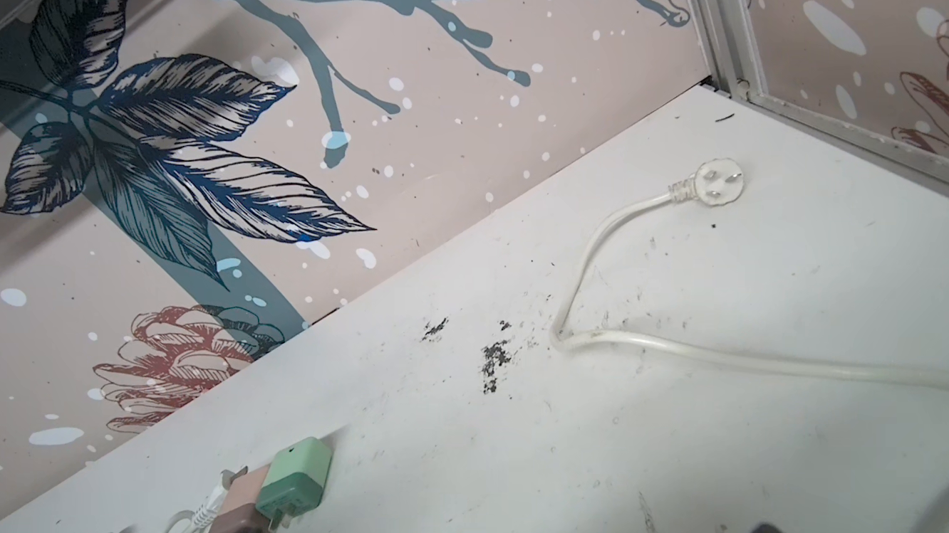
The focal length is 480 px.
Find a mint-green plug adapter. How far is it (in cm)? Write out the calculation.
Pixel: (292, 487)
Opposite edges: (268, 471), (322, 492)
Size in the image = sqrt((322 - 268)^2 + (492 - 471)^2) = 58 px
Actual size: about 4.4 cm
Depth = focal length * actual size / size in the image = 480 * 4.4 / 58 = 36.4 cm
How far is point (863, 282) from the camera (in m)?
0.25
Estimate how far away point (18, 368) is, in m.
0.58
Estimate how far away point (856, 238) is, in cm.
27.6
